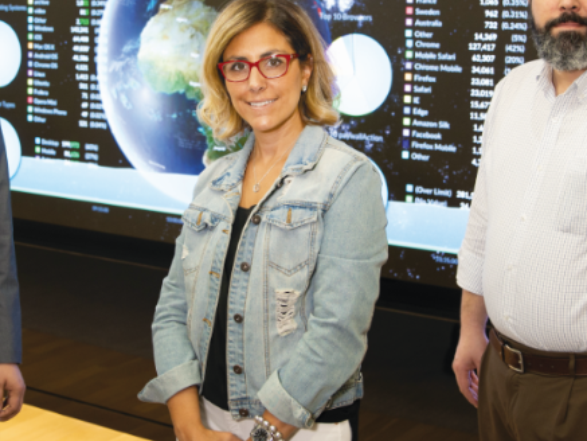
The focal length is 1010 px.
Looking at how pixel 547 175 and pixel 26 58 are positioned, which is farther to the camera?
pixel 26 58

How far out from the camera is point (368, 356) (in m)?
3.52

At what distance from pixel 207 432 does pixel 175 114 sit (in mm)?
2179

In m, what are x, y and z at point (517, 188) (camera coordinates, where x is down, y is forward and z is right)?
(-0.07, 2.13, 0.47)

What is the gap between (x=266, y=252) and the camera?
1794 mm

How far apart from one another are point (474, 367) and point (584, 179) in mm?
619

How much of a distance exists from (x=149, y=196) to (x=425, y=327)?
49.3 inches

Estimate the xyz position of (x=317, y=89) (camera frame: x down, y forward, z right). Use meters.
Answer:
(-0.25, 1.91, 0.05)

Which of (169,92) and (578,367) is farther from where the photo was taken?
(169,92)

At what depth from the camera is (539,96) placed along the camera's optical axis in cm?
219

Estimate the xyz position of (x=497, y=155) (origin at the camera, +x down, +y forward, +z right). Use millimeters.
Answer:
(-146, 2247, 453)

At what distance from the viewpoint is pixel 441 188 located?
3337 millimetres

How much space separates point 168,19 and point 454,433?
1844 millimetres

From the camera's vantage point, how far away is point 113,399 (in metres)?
4.19

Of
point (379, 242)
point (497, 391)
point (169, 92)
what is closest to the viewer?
point (379, 242)

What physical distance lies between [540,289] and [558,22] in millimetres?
552

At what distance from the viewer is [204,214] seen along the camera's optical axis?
1.89 m

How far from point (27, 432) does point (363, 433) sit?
143 cm

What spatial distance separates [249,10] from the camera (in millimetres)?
1818

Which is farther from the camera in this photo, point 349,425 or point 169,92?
point 169,92

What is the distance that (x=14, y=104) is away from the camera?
14.1 feet

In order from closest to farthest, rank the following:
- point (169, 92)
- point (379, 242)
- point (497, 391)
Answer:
point (379, 242) < point (497, 391) < point (169, 92)

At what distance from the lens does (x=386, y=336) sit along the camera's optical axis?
3.50 meters
